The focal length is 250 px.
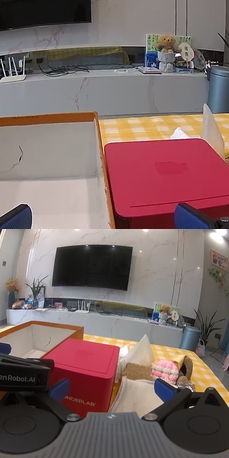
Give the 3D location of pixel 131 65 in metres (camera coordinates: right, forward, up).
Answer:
(0.141, 2.035, 0.408)

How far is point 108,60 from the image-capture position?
1.999 m

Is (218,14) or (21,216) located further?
(218,14)

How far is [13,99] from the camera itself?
171.6 cm

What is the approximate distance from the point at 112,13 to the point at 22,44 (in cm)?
74.2

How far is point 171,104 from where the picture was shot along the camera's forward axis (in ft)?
6.230

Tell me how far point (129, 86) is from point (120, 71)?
0.158 m

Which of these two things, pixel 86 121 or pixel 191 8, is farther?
pixel 191 8

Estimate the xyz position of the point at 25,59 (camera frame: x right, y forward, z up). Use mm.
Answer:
(-693, 1866, 451)

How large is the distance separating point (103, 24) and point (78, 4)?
272 mm

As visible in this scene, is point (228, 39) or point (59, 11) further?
point (228, 39)

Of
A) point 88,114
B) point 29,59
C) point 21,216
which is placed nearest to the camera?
point 21,216

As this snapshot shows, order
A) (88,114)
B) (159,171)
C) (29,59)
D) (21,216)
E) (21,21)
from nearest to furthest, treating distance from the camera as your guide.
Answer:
(21,216) → (159,171) → (88,114) → (21,21) → (29,59)

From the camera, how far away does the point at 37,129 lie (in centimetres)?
36.8

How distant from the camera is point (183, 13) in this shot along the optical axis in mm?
1929

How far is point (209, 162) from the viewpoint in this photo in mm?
230

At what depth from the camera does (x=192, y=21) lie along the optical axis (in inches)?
77.25

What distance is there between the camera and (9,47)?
1824 mm

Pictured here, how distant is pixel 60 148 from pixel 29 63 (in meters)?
1.688

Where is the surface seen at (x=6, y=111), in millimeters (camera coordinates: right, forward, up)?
(-794, 1736, 38)

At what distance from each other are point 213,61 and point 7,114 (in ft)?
5.869

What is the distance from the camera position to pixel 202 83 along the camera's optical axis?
187.5 centimetres

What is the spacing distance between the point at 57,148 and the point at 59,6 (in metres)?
1.590
